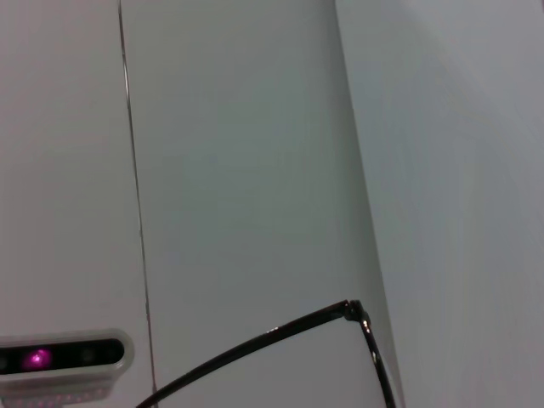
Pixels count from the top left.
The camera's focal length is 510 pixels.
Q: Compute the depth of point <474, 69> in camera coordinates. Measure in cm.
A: 65.9
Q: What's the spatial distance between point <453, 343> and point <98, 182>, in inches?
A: 22.2
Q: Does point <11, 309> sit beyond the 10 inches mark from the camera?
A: Yep.
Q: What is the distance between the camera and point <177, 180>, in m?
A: 0.788
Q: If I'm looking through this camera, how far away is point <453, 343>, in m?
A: 0.744
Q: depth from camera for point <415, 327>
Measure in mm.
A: 816
